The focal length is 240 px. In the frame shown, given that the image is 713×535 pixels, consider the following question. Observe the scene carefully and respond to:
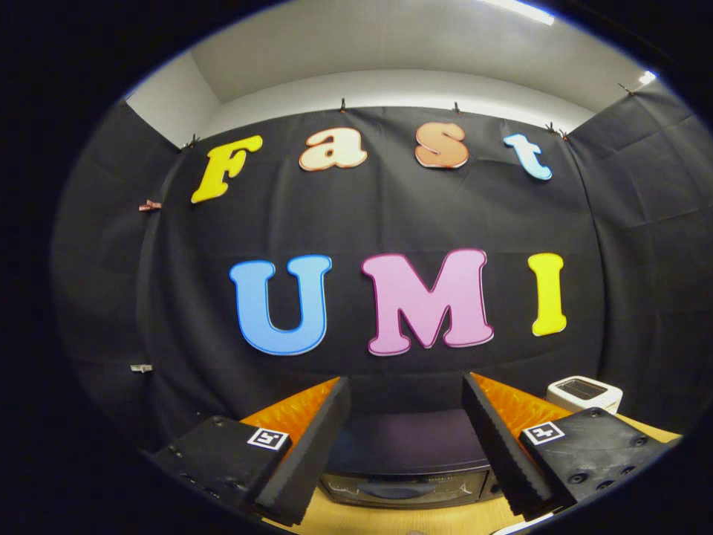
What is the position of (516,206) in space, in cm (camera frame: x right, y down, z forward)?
(52.5, -24.9, 66.8)

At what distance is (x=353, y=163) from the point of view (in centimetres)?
74.2

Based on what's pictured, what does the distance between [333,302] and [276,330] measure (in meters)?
0.188

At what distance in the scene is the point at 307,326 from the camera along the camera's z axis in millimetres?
631

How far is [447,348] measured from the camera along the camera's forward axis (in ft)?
1.919

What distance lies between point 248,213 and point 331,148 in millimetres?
376

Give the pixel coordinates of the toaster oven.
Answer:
(403, 464)

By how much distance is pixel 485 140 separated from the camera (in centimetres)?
74.4

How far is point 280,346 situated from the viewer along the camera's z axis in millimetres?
624

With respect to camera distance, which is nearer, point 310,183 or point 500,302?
point 500,302

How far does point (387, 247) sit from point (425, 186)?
26.2cm

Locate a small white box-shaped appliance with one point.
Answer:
(584, 394)

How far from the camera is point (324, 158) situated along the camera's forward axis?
2.479 ft

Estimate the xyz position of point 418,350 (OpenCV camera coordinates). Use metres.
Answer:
(0.156, 0.251, 0.591)

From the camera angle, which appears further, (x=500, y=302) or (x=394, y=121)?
(x=394, y=121)

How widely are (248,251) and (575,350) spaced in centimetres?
113.8

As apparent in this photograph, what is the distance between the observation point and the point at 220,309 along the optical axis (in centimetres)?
66.3

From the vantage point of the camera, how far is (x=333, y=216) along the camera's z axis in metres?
0.699

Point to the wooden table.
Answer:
(400,520)
